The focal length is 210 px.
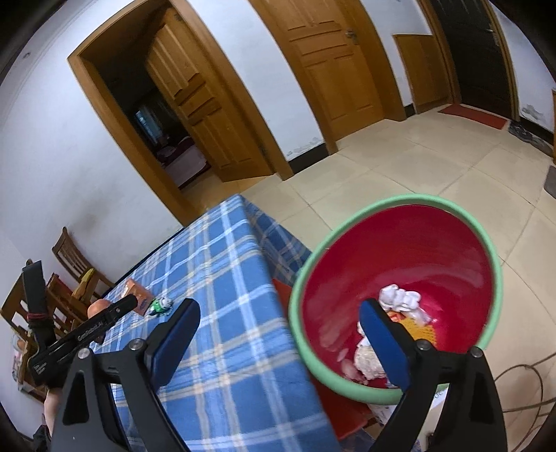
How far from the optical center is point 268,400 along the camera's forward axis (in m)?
0.146

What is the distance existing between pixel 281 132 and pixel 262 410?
5.267 feet

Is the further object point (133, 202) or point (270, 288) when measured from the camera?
point (133, 202)

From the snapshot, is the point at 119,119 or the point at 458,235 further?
the point at 119,119

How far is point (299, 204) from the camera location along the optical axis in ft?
4.414

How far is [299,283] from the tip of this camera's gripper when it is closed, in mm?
129

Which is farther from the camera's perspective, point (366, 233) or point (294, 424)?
point (366, 233)

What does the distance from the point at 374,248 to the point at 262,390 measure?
250 mm

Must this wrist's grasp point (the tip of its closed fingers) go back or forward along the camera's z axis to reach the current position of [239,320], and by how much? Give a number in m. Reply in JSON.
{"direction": "forward", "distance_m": 0.091}

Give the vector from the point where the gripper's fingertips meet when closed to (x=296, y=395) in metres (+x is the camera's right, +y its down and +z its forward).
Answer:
(0.014, 0.089, 0.011)

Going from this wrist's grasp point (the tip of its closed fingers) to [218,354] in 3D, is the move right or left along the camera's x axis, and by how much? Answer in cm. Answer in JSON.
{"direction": "left", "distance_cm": 6.6}

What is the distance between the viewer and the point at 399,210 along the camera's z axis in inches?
9.95

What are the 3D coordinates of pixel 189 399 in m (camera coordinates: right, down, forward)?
(-0.098, 0.173, 0.171)

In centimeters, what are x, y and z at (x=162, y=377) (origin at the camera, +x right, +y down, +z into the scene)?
(-4.7, 5.4, 6.3)

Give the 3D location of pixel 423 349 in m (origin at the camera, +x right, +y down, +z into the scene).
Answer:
(0.057, 0.042, 0.062)

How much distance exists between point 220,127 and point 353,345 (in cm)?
192.0

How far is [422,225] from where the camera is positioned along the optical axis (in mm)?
243

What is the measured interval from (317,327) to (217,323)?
0.428 ft

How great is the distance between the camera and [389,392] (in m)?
0.118

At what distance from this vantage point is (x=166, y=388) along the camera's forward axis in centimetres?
19.1

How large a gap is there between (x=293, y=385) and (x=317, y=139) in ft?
5.576

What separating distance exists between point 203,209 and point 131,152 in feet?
3.315

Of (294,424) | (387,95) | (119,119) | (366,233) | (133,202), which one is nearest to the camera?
(294,424)

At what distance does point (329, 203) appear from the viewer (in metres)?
1.215

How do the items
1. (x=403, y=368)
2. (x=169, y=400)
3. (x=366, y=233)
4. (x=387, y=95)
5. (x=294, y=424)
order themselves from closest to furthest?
1. (x=403, y=368)
2. (x=294, y=424)
3. (x=169, y=400)
4. (x=366, y=233)
5. (x=387, y=95)

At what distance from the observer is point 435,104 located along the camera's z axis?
152.1 cm

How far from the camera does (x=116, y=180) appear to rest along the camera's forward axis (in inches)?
48.28
